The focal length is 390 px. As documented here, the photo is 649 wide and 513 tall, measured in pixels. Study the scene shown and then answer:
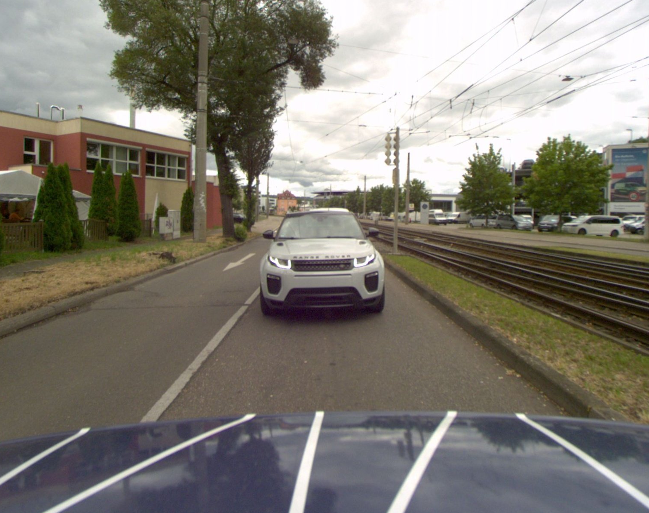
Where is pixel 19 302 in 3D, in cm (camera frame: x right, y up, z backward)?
(-515, -76, -666)

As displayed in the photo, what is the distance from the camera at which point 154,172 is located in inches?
1120

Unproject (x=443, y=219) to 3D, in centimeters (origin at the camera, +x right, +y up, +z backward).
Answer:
(2158, 682, -7079)

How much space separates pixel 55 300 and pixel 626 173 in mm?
63959

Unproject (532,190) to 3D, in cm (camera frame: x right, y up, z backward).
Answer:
(1781, 574, -3322)

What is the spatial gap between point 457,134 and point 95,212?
701 inches

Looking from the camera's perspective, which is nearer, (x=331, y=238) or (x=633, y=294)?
(x=331, y=238)

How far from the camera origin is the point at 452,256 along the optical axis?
15.8 meters

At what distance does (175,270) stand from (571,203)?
3355 centimetres

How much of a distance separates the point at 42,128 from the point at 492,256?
25.9m

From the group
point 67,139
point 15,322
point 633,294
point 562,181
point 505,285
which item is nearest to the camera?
point 15,322

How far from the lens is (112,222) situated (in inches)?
655

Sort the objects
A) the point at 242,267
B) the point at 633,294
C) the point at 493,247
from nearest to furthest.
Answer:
the point at 633,294 → the point at 242,267 → the point at 493,247

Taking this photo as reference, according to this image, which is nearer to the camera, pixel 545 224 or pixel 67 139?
pixel 67 139

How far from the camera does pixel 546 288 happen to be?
9.48 meters

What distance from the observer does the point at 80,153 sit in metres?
22.5

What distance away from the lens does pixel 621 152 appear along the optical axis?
51144 millimetres

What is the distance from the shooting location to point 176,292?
29.2 feet

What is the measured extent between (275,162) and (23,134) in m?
15.0

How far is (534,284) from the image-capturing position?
997 centimetres

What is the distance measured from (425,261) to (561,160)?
25.4 meters

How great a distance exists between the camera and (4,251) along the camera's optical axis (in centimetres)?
1101

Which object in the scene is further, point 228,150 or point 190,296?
point 228,150
